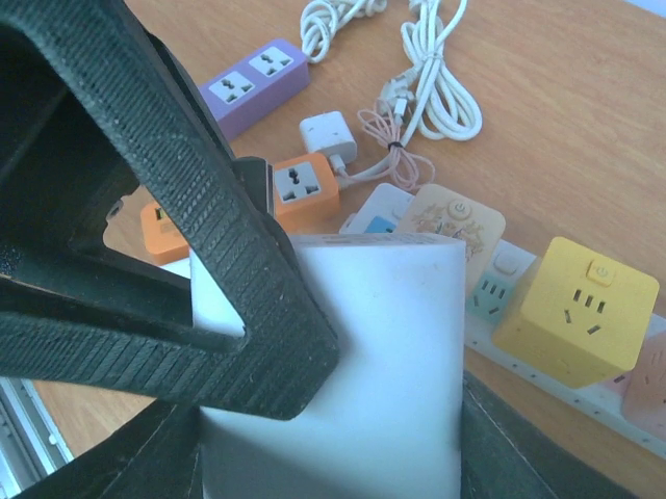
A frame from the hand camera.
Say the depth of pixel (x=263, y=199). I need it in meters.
0.098 meters

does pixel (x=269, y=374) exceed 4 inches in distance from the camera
no

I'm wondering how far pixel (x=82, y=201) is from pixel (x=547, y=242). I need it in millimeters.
334 millimeters

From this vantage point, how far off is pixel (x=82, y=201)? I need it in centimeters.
9.6 centimeters

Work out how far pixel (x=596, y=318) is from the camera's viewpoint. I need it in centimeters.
21.3 centimeters

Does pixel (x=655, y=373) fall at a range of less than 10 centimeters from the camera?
no

